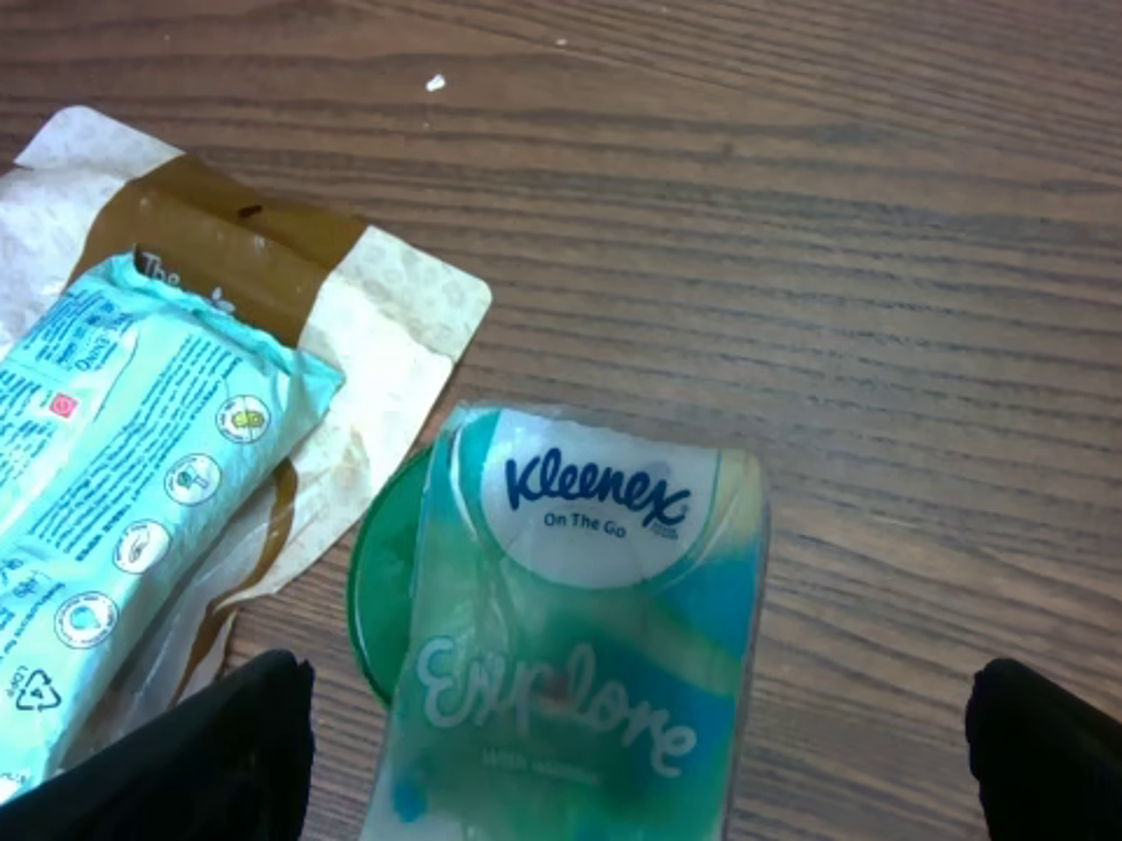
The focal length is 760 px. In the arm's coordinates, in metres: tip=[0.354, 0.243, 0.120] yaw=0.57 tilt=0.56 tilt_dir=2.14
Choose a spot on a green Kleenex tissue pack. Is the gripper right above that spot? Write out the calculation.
Green Kleenex tissue pack: at (562, 617)
Spot straight below the gripper: (658, 670)
Offset right in the picture ≈ -0.015 m
Offset up in the picture ≈ 0.007 m
Picture right, in the arm's axes = (cos(yaw), sin(yaw)) = (cos(0.57), sin(0.57)) = (0.842, 0.540)
Picture up, in the arm's axes = (-sin(yaw), cos(yaw)) = (-0.540, 0.842)
Move = offset right · picture right + offset up · picture up = -0.015 · (0.842, 0.540) + 0.007 · (-0.540, 0.842) = (-0.016, -0.002) m
Goal = tip + move = (0.354, 0.243) + (-0.016, -0.002) = (0.338, 0.241) m
Length of the move = √((-0.016)² + (-0.002)²) = 0.016 m
Lined up (within 0.02 m)? 0.016 < 0.02, so yes
